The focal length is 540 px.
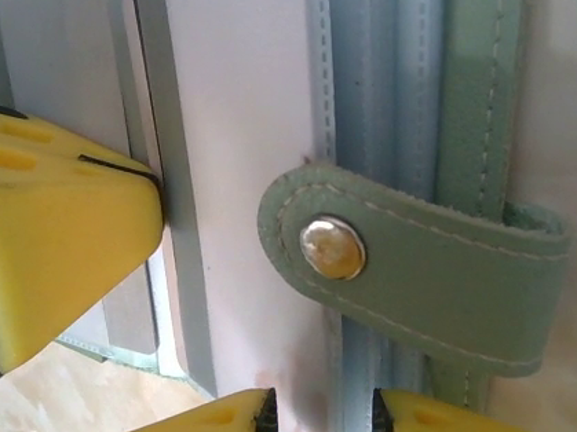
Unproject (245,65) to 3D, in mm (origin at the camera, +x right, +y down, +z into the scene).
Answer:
(-7, -23, 84)

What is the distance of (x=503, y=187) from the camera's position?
7.8 centimetres

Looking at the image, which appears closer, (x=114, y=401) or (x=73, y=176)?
(x=73, y=176)

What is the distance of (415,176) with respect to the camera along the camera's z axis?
0.265ft

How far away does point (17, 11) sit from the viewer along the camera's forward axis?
12.4 cm

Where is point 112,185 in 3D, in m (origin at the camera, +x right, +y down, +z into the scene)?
(-0.032, -0.006, 0.102)

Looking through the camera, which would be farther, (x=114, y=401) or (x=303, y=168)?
(x=114, y=401)

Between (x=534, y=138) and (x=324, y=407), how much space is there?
5.8 centimetres

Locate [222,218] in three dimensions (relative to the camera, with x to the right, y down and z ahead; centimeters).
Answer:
(-1.2, 0.0, 10.0)

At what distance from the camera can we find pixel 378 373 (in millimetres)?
93

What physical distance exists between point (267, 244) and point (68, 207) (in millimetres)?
37

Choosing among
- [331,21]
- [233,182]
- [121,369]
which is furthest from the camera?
[121,369]

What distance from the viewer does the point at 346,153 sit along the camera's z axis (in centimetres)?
8.0

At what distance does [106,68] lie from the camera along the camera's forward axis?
0.112 m

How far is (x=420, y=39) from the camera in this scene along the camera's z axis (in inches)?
2.95

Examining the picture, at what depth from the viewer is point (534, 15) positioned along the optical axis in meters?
0.070

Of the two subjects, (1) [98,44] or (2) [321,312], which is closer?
(2) [321,312]

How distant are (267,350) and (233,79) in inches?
1.96

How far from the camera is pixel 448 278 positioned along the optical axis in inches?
2.71

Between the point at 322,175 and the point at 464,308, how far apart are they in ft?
0.084

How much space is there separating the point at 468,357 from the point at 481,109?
0.035 metres

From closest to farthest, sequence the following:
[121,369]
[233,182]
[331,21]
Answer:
[331,21], [233,182], [121,369]
